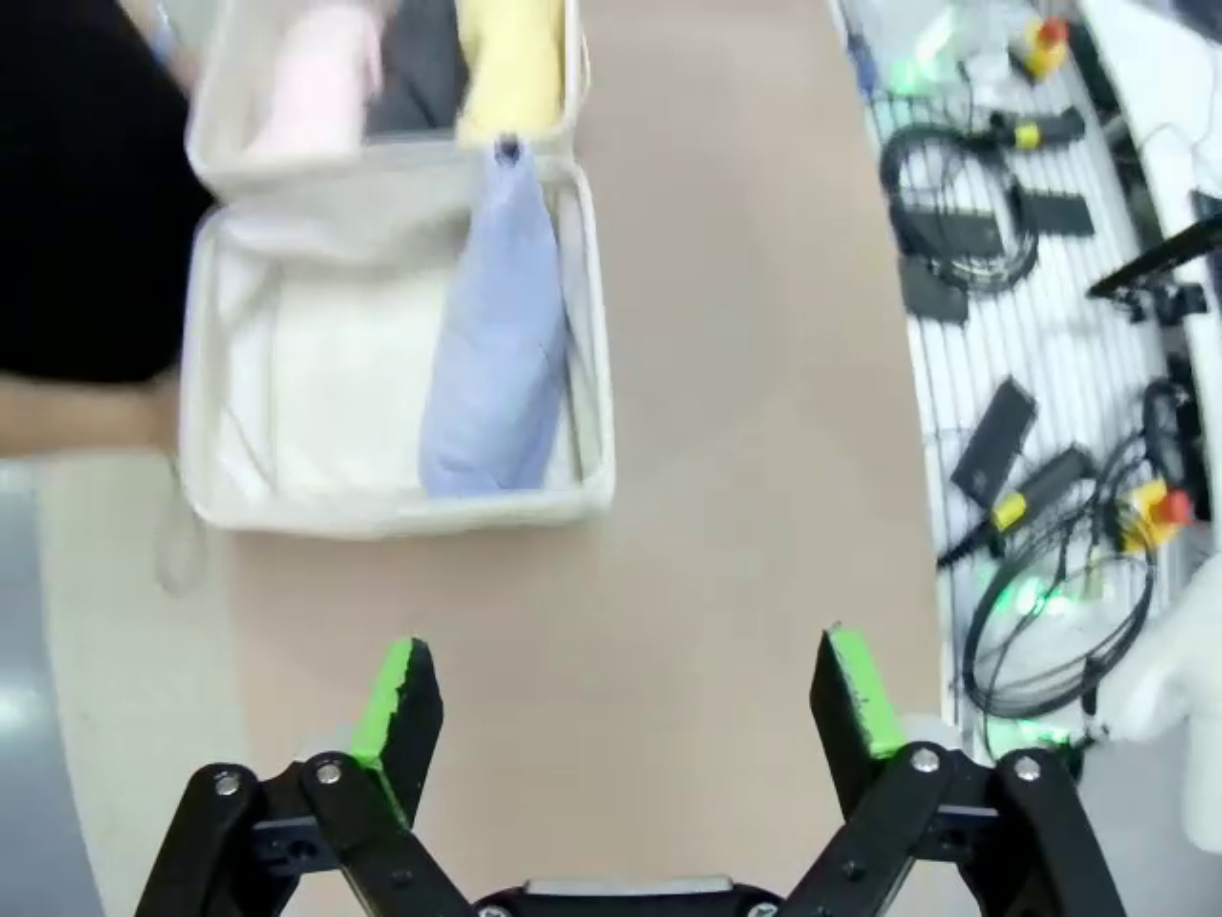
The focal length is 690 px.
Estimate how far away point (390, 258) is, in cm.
48.8
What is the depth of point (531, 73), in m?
0.466
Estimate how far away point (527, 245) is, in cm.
38.3
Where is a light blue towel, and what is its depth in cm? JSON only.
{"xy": [499, 362], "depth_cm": 41.8}
